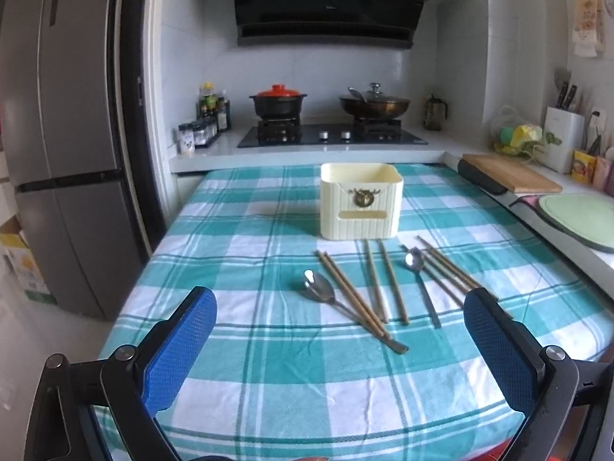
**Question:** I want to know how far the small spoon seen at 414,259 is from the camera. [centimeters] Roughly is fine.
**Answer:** The depth is 51 centimeters.

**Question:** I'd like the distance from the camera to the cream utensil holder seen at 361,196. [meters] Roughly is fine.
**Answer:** The camera is 0.56 meters from the cream utensil holder seen at 361,196.

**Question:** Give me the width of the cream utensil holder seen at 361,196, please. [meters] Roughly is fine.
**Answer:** Approximately 0.16 meters.

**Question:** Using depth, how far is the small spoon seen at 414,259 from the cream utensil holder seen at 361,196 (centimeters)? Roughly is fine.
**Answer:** Roughly 15 centimeters.

